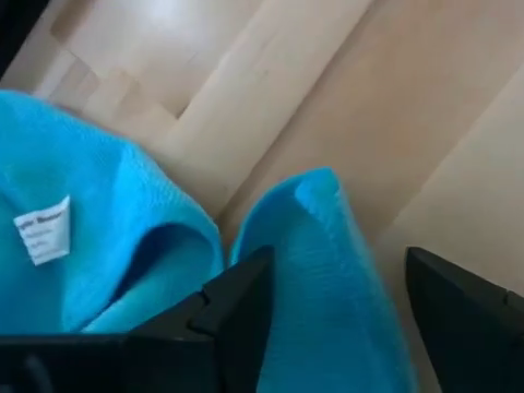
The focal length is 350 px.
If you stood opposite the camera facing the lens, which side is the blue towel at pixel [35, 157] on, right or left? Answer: Right.
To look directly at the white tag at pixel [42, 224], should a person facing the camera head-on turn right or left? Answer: Right.
